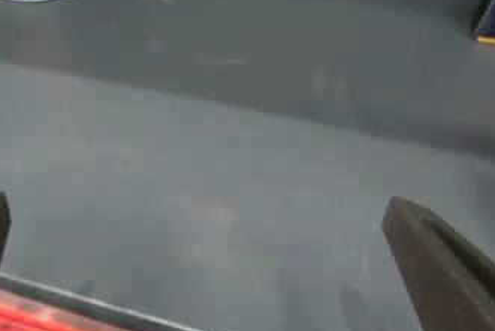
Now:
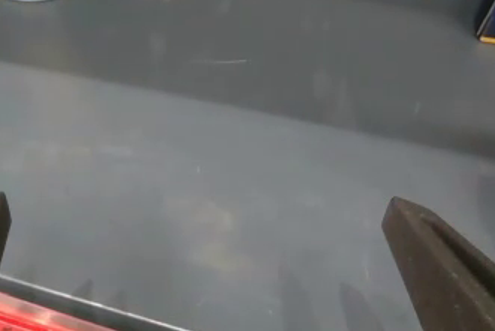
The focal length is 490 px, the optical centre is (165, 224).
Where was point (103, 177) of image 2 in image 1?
[103, 176]
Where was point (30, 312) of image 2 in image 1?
[31, 310]
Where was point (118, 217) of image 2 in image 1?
[118, 216]
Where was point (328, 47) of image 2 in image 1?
[326, 47]
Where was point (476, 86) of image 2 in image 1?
[473, 85]
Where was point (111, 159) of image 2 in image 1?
[111, 158]
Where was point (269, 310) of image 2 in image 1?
[268, 308]
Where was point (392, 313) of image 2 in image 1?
[390, 310]
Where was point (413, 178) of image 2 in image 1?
[411, 177]
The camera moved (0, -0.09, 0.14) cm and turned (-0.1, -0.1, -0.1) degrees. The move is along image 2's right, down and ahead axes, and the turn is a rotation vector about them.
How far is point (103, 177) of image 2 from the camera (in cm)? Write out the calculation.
Same point in image 1: (103, 176)
Lens distortion: small
Without the rotation = (103, 176) rotated by (0.1, 0.1, 0.1) degrees = (104, 175)
Shift in y = 175 - 177 = -2 px, too small to triangulate
Depth by eye ~ 22.2 cm
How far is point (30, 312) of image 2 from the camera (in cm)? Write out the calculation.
Same point in image 1: (31, 310)
Lens distortion: small
Without the rotation = (31, 310) rotated by (0.1, 0.1, 0.1) degrees = (32, 309)
Shift in y = 309 - 312 = -3 px, too small to triangulate
Depth by eye ~ 18.4 cm
